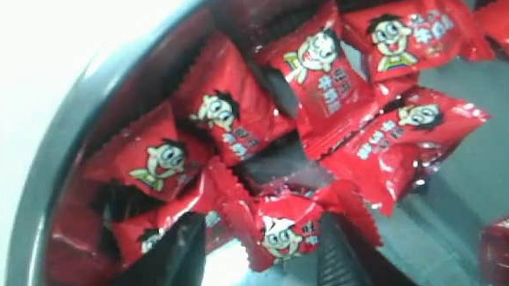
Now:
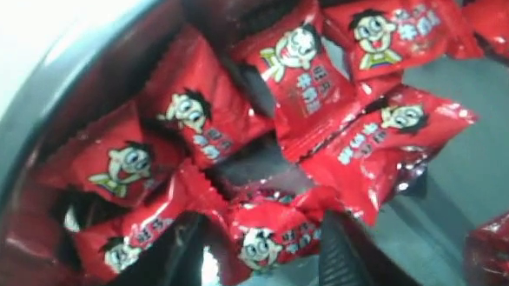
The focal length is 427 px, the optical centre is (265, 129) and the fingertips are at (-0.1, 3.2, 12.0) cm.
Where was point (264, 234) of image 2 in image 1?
[285, 225]
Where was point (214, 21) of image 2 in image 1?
[240, 28]
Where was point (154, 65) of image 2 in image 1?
[187, 69]
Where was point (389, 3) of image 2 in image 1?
[405, 8]
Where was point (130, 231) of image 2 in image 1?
[165, 223]
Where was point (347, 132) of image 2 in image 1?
[366, 130]
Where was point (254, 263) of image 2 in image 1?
[277, 251]
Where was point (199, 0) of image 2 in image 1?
[226, 9]
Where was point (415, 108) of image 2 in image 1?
[431, 107]
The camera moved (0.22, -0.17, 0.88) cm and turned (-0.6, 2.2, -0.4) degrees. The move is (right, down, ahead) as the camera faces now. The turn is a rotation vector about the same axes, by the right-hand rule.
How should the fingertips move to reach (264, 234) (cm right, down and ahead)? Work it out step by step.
In image 1: (285, 225)
Lens distortion: small, but the parallax is too slight for a reliable depth
Depth: about 12.1 cm
Right of the camera = (x - centre x) * depth / focal length = (264 - 265) * 12.1 / 427 = 0.0 cm
Down from the camera = (y - centre y) * depth / focal length = (234 - 129) * 12.1 / 427 = 3.0 cm
From the fingertips = (right, down, depth) - fingertips = (0.0, 3.0, 12.1) - (-0.1, 3.2, 12.0) = (0.1, -0.2, 0.1) cm
Between the fingers? yes
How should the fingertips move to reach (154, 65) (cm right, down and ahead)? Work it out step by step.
In image 1: (187, 69)
Lens distortion: small
With the camera's turn undone = (187, 69) rotated by (0.6, -2.2, 0.4) degrees = (170, 63)
Shift in x = 170 - 154 = 16 px
Pixels from centre = 170 - 265 = -95 px
Depth = (focal length * move right - pixels from centre * move ahead) / shift = (427 * 0.22 - (-95) * 0.88) / 16 = (93.94 - (-83.6)) / 16 = 177.54 / 16 = 11.1 cm
Right of the camera = (x - centre x) * depth / focal length = (154 - 265) * 11.1 / 427 = -2.9 cm
Down from the camera = (y - centre y) * depth / focal length = (65 - 129) * 11.1 / 427 = -1.7 cm
From the fingertips = (right, down, depth) - fingertips = (-2.9, -1.7, 11.1) - (-0.1, 3.2, 12.0) = (-2.8, -4.9, -0.9) cm
Between the fingers? no
